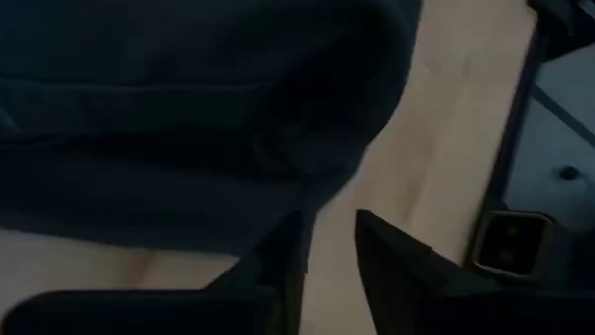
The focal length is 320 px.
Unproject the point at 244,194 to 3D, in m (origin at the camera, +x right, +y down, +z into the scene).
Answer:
(-0.029, 0.015, 0.176)

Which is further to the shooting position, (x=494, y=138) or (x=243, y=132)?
(x=494, y=138)

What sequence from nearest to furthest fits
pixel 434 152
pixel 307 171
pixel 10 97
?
pixel 10 97
pixel 307 171
pixel 434 152

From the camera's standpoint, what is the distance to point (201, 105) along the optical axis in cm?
15.8

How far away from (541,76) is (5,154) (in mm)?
408

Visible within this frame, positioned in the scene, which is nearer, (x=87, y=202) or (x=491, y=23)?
(x=87, y=202)

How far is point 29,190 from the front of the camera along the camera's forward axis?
0.470 feet

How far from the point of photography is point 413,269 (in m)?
0.07

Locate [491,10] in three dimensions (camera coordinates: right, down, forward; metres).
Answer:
(0.179, -0.145, 0.289)

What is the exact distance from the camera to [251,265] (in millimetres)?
67

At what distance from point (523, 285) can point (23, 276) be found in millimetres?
286

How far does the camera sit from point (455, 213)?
0.25 m

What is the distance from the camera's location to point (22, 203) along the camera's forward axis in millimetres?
143

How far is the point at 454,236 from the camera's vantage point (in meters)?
0.24

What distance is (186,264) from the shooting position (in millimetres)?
173

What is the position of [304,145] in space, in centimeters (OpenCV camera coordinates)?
(0.4, -1.2, 18.0)

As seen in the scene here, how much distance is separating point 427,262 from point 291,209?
12.4 cm

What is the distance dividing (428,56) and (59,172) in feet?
0.85

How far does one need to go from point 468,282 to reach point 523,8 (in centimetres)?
35.6

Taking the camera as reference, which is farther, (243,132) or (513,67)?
(513,67)

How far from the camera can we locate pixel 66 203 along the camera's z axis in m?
0.15

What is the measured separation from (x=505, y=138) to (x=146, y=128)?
283 millimetres

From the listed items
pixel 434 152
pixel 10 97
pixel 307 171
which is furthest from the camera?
pixel 434 152
